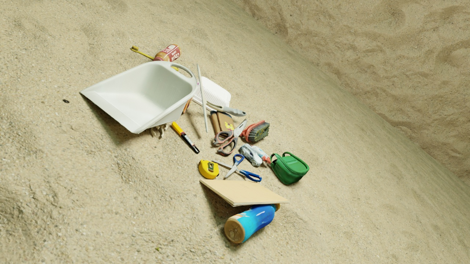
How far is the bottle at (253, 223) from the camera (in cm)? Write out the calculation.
Edges: (229, 240), (278, 204)
Real size ≈ 16.0 cm
Size in pixels = √((278 - 229)² + (240 - 204)²) = 61 px
Focal length ≈ 340 px
Depth = focal length × real size / size in pixels = 340 × 16.0 / 61 = 89.2 cm
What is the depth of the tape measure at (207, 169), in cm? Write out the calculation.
Edges: (198, 168), (218, 168)
Real size ≈ 5.7 cm
Size in pixels = 218 - 198 = 20 px
Depth = focal length × real size / size in pixels = 340 × 5.7 / 20 = 96.9 cm
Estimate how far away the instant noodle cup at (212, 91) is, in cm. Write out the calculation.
Edges: (196, 88), (229, 102)
Real size ≈ 13.3 cm
Size in pixels = √((229 - 196)² + (102 - 88)²) = 36 px
Depth = focal length × real size / size in pixels = 340 × 13.3 / 36 = 125.6 cm
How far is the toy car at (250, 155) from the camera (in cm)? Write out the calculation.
Edges: (241, 145), (260, 164)
Real size ≈ 9.0 cm
Size in pixels = √((260 - 241)² + (164 - 145)²) = 27 px
Depth = focal length × real size / size in pixels = 340 × 9.0 / 27 = 113.3 cm
